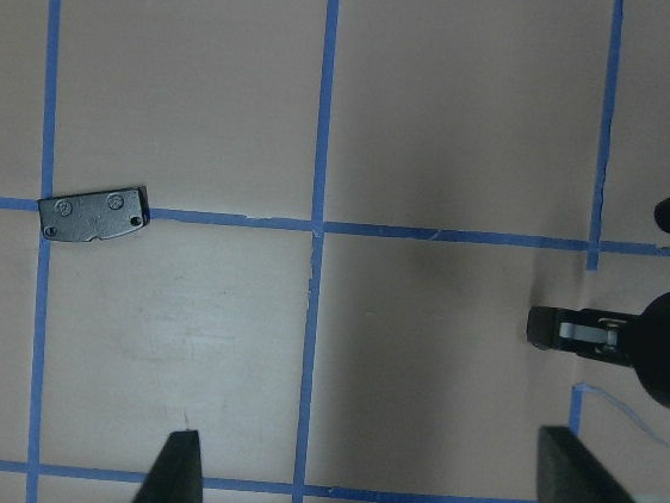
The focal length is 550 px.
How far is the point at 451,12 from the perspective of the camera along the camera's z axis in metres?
0.473

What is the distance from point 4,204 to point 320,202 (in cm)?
27.8

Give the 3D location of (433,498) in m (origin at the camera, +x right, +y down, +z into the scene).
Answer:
(0.089, 0.223, 0.505)

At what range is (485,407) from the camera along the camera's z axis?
1.639 ft

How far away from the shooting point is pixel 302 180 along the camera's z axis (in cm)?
48.2

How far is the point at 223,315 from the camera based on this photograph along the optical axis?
0.490 meters

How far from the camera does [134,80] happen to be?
0.473 meters

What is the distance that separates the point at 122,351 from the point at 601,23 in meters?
0.507

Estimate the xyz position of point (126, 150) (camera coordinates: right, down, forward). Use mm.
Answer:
(-182, -88, 478)

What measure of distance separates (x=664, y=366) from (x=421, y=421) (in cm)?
23.2

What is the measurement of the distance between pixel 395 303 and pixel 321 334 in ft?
0.233

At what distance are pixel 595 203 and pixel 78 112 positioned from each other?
18.03 inches

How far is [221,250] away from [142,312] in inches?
3.53

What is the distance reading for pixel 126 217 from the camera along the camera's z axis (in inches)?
18.62

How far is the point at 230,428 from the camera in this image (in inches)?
19.60

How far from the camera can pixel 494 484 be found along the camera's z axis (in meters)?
0.505

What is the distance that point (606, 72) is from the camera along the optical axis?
47.9cm

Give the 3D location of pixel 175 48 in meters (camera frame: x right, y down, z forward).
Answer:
(-0.138, -0.176, 0.472)
